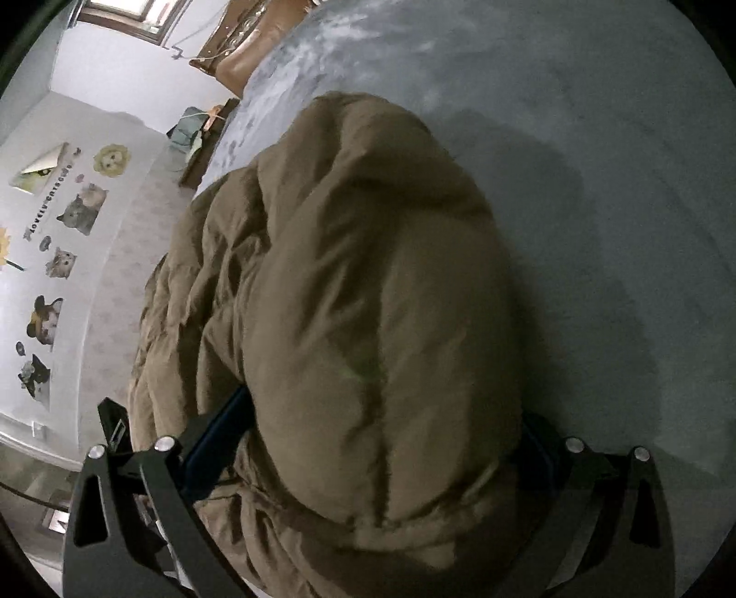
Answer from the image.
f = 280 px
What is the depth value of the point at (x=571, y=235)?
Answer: about 87 millimetres
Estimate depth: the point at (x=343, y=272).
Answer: about 71 millimetres
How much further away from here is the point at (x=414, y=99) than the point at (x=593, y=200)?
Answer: about 91 millimetres
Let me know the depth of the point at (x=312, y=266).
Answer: about 72 millimetres
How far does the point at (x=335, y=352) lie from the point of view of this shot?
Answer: about 68 millimetres
